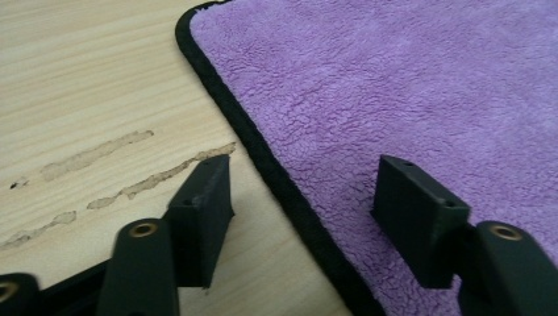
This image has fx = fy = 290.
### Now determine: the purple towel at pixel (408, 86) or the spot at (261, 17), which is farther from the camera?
spot at (261, 17)

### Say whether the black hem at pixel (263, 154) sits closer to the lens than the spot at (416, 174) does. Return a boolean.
false

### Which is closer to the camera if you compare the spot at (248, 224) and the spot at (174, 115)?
spot at (248, 224)

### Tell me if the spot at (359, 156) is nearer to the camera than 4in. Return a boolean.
false

